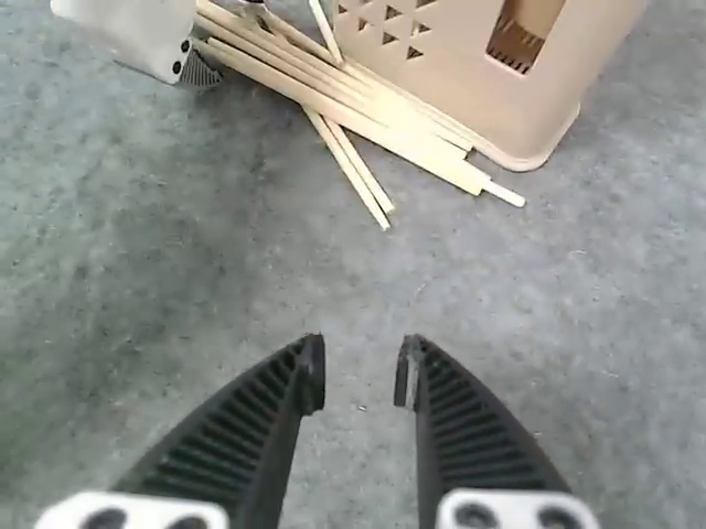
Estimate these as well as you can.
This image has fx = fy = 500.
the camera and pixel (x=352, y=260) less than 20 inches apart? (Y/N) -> Y
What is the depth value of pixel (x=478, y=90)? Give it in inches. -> 9.8 inches
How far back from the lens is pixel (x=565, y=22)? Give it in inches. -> 7.6 inches
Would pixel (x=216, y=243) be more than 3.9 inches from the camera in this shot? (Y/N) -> Y
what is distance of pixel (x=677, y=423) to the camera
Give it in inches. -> 8.9 inches
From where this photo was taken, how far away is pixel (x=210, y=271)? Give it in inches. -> 9.4 inches
